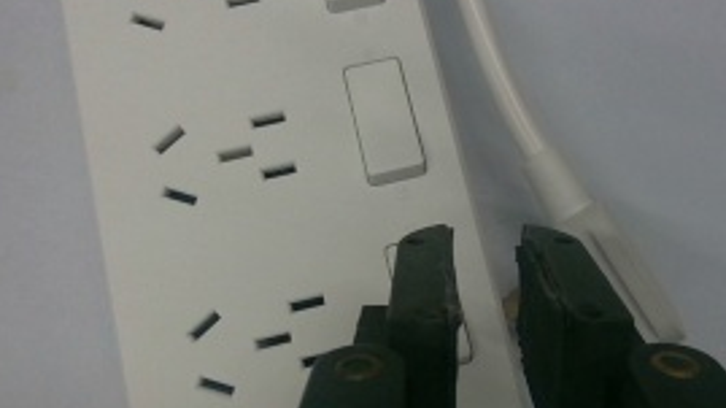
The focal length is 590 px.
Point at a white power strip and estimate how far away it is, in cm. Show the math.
Position in the image: (265, 120)
Edge pixels: (107, 248), (466, 182)
Apparent span = √((466 − 107)² + (248 − 182)²) = 365 px
Real span ≈ 8.3 cm
Depth = focal length × real span / apparent span = 590 × 8.3 / 365 = 13.4 cm
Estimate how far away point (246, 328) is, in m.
0.131
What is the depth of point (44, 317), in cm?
15.4
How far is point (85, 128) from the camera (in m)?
0.137
